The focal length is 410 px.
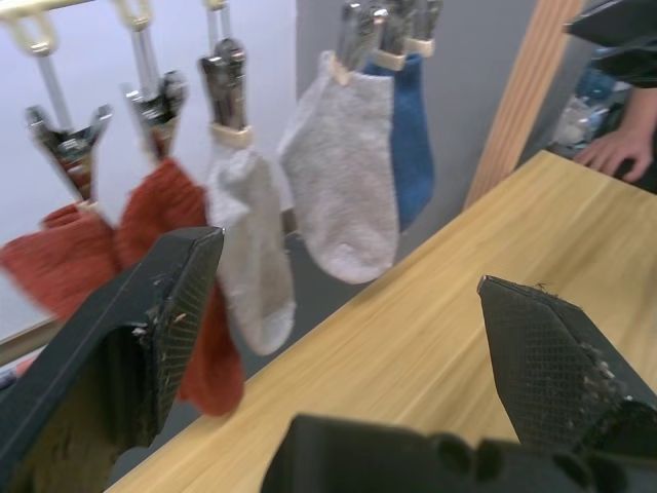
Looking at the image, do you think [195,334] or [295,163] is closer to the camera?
[195,334]

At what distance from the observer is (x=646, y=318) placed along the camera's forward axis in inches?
12.99

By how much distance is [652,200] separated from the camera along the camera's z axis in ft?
1.447

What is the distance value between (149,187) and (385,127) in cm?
15.3

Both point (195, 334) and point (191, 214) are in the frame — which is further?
point (191, 214)

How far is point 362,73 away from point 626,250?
32.7 centimetres

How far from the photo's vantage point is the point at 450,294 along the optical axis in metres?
0.375

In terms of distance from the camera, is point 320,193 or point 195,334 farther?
point 320,193

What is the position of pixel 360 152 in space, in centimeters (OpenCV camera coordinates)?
(2.3, -6.3, 27.4)

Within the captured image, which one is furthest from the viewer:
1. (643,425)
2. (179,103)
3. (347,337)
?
(347,337)

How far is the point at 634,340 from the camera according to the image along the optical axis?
315 millimetres

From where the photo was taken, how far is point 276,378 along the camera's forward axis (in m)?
0.326

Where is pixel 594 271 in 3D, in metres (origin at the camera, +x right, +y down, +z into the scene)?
(0.253, 0.025, 0.376)

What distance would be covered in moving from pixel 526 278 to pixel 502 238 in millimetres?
59

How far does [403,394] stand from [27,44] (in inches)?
11.80

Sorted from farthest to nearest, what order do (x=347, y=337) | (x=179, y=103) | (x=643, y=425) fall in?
(x=347, y=337)
(x=179, y=103)
(x=643, y=425)

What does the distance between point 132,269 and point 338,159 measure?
0.219 meters

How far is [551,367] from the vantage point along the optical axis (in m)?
0.076

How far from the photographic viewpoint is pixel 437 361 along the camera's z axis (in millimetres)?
324

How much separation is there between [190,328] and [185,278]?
0.038 ft

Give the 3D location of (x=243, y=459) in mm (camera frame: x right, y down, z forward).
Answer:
(-58, 149, 278)

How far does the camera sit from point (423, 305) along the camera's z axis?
0.370 meters

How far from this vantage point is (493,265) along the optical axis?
1.306ft
